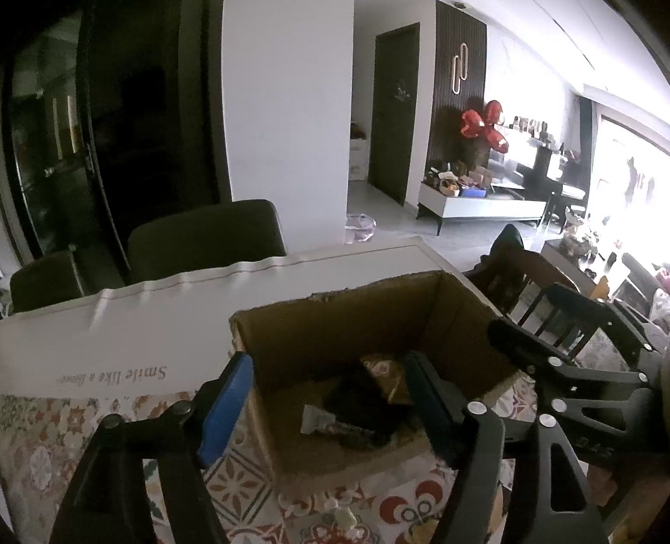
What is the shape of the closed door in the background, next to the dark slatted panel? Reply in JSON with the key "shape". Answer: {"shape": "rectangular"}
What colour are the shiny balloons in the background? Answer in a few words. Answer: Shiny red
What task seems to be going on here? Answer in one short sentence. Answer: Items seem to be being packed into or taken out of a cardboard box on a table.
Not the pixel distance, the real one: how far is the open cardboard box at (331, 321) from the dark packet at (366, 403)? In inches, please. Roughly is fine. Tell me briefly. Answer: ~4 inches
